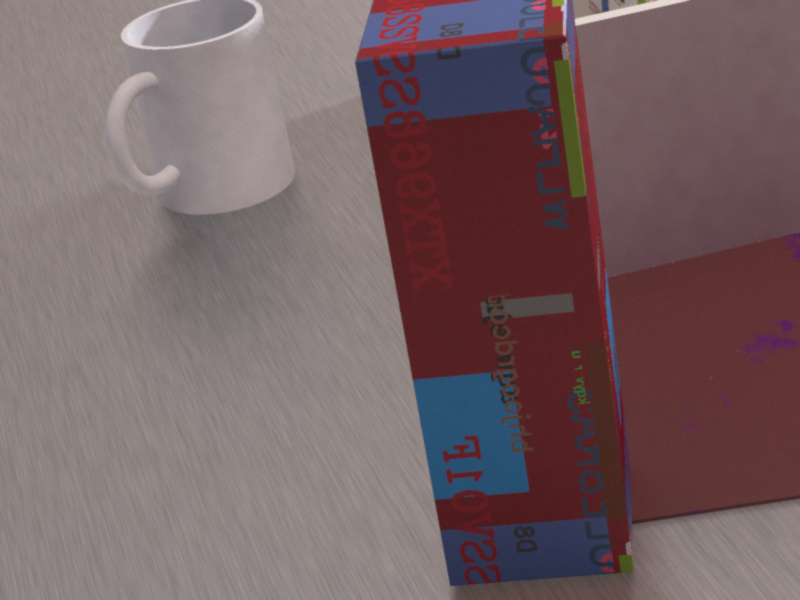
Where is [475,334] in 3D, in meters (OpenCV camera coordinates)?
(0.025, 0.011, 0.629)

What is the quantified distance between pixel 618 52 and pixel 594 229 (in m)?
0.202

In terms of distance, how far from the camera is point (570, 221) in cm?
60.7

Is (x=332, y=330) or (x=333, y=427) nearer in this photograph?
(x=333, y=427)

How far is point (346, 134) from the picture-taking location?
41.92 inches

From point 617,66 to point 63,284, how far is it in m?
0.304

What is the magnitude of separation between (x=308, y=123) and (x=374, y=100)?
49.8 cm

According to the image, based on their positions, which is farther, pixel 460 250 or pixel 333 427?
pixel 333 427

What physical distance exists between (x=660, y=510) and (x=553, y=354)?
0.331ft

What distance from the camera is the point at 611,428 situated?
0.642m

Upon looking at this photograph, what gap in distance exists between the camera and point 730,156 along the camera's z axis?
33.46 inches

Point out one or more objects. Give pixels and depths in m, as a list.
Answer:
- box (501, 282): 0.619 m

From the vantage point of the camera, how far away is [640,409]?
76.2 centimetres

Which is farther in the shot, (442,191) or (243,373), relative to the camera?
(243,373)

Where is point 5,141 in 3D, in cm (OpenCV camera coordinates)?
(-23.2, -9.3, 113.9)

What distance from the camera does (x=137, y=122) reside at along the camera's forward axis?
1.132m

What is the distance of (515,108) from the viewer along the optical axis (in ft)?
1.937

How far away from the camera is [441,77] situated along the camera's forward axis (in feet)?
1.928
